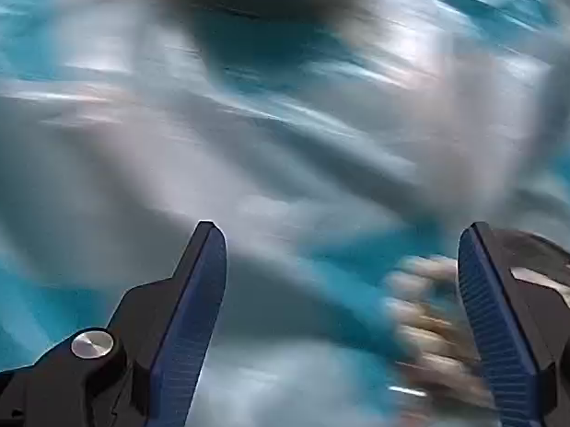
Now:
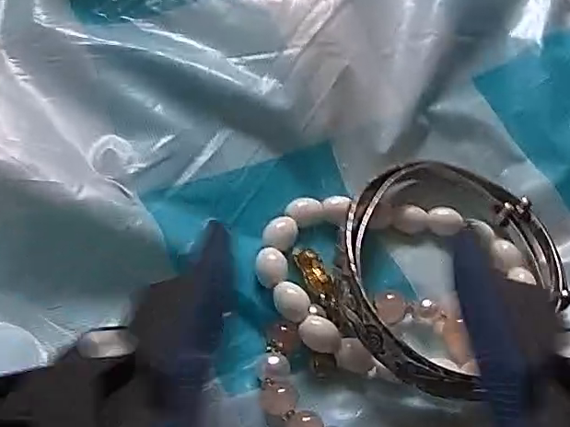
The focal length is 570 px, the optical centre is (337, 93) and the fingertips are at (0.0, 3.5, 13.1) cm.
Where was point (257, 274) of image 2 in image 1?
[384, 320]
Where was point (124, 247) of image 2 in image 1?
[287, 299]
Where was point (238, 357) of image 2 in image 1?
[369, 388]
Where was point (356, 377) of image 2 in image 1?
[469, 407]
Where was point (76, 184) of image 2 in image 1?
[243, 241]
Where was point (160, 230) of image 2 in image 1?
[316, 284]
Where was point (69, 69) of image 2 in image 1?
[228, 137]
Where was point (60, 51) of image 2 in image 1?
[217, 119]
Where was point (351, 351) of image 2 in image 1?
[466, 385]
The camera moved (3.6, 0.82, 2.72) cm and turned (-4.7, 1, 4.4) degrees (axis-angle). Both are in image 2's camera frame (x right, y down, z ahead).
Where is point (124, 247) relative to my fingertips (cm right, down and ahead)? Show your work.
Match in image 1: (287, 299)
Lens distortion: too large to triangulate
Depth ≈ 12.0 cm
Right of the camera ≈ -4.8 cm
Down from the camera ≈ 3.5 cm
Offset = (right, down, depth) - fingertips = (-4.8, 3.5, 12.0) - (0.0, 3.5, 13.1) = (-4.8, 0.0, -1.1) cm
Is that point where the fingertips would close? maybe
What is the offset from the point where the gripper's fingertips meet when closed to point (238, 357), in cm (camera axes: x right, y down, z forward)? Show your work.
Match in image 1: (369, 388)
Lens distortion: too large to triangulate
Depth ≈ 11.7 cm
Right of the camera ≈ -2.2 cm
Down from the camera ≈ 6.0 cm
Offset = (right, down, depth) - fingertips = (-2.2, 6.0, 11.7) - (0.0, 3.5, 13.1) = (-2.2, 2.5, -1.4) cm
Is that point where the fingertips would close? no
